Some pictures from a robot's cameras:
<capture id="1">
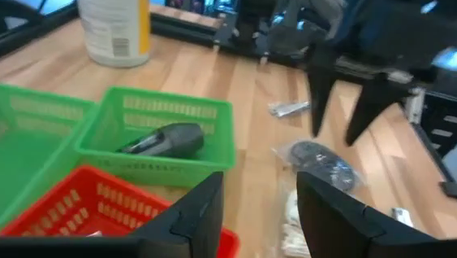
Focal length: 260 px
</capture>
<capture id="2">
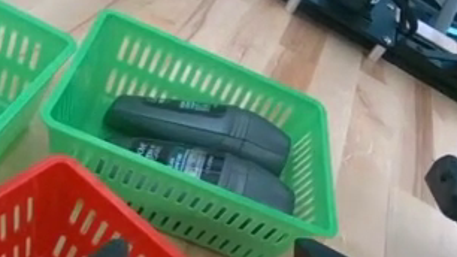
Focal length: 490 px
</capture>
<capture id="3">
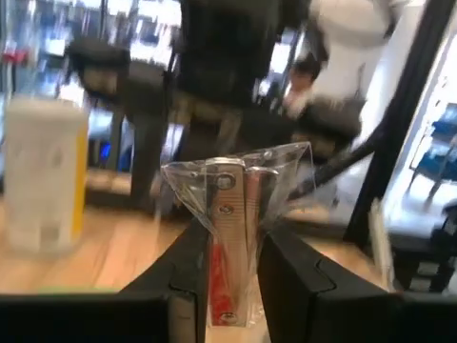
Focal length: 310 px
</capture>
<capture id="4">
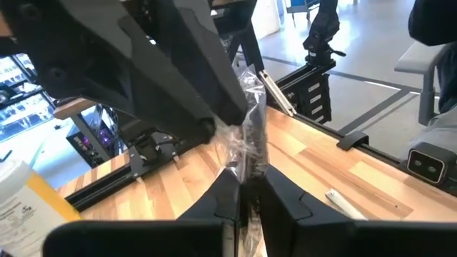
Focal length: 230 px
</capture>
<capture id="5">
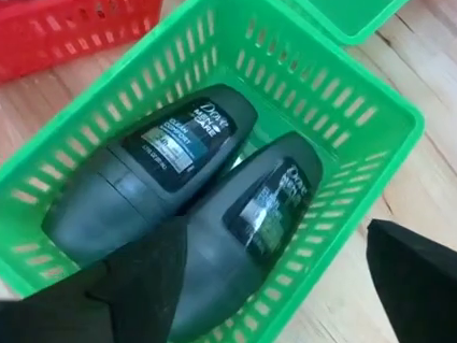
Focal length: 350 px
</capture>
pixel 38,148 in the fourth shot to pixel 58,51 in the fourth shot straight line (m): 4.572
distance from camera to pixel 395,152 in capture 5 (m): 0.141
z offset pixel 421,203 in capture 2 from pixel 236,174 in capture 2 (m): 0.141
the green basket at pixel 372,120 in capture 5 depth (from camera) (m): 0.158
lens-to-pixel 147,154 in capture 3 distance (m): 0.184
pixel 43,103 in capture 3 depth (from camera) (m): 0.387
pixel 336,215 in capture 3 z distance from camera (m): 0.700
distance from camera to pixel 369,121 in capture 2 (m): 0.459
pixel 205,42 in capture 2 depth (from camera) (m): 0.432
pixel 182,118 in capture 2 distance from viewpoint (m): 0.286
